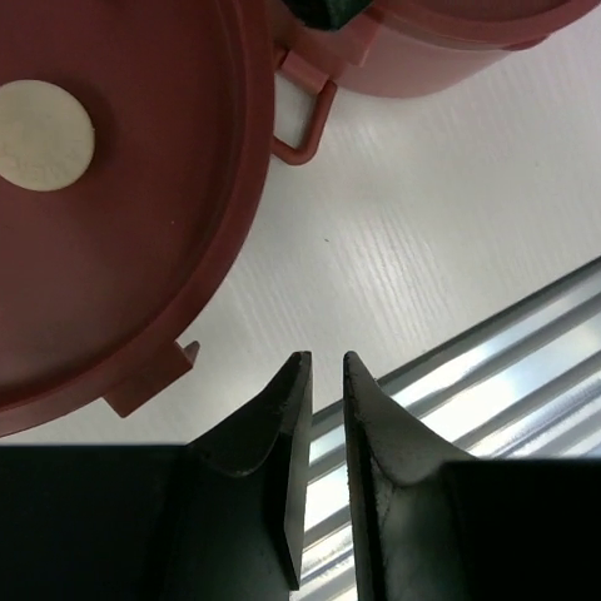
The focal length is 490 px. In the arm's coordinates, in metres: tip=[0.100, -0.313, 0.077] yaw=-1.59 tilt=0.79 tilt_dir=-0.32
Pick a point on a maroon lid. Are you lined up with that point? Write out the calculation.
Maroon lid: pixel (487, 21)
Going straight down, the gripper lands at: (281, 327)
Error right in the image ~ 0.052 m
Error up in the image ~ 0.103 m
Image right, in the arm's axes = (cos(yaw), sin(yaw)) = (cos(-1.59), sin(-1.59)) = (-0.019, -1.000)
Image up, in the arm's axes = (-sin(yaw), cos(yaw)) = (1.000, -0.019)
Move = error right * image right + error up * image up = 0.052 * (-0.019, -1.000) + 0.103 * (1.000, -0.019) = (0.102, -0.054) m
Goal = tip + move = (0.100, -0.313) + (0.102, -0.054) = (0.202, -0.367) m
Length of the move = sqrt(0.102**2 + (-0.054)**2) = 0.115 m
Lined up (within 0.02 m)? 0.115 >= 0.02, so no
